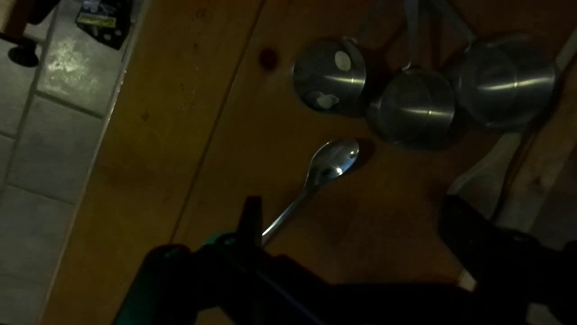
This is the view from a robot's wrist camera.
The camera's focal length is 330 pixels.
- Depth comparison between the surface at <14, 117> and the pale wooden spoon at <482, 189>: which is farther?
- the surface at <14, 117>
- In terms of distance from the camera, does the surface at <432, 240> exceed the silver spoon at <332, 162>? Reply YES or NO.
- YES
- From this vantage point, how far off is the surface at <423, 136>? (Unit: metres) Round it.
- 0.29 metres
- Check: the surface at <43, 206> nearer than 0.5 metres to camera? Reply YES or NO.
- NO
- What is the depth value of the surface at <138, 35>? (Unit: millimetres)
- 257 millimetres
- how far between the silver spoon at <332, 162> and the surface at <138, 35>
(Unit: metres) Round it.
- 0.19 metres
